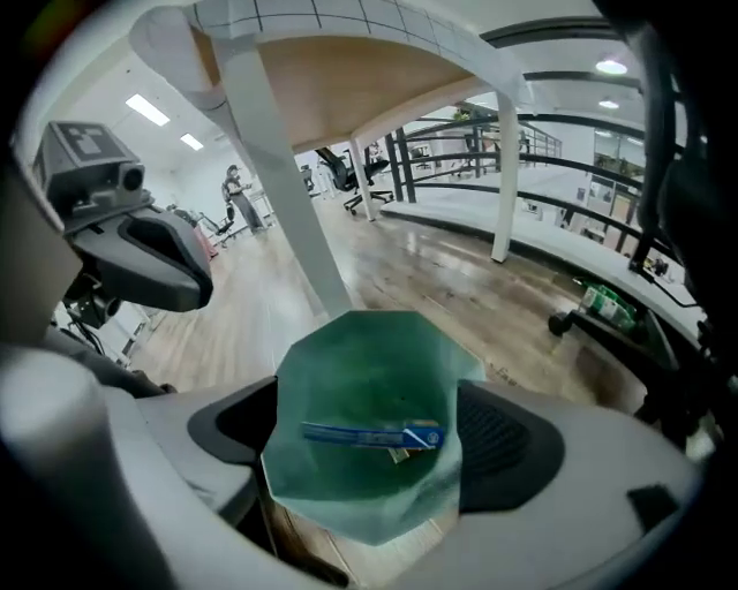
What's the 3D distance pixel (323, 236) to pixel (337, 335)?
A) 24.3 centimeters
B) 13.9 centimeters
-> B)
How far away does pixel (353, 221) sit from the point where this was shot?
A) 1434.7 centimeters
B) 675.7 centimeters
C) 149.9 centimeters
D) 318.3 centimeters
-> C)
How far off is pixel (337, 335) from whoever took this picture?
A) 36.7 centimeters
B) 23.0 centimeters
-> B)
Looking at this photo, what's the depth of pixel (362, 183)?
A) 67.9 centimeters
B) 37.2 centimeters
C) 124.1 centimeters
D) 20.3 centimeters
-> C)
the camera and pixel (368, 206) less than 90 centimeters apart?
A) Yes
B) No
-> B)
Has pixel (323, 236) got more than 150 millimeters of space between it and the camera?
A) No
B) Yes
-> B)
